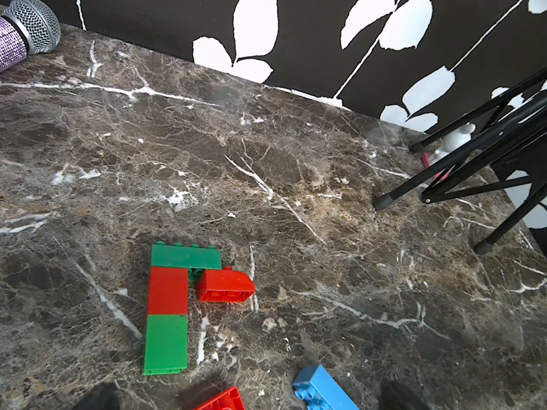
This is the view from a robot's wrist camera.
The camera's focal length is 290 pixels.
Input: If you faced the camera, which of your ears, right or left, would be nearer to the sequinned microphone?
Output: right
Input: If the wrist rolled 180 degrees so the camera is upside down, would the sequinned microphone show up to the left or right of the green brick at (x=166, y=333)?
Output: right
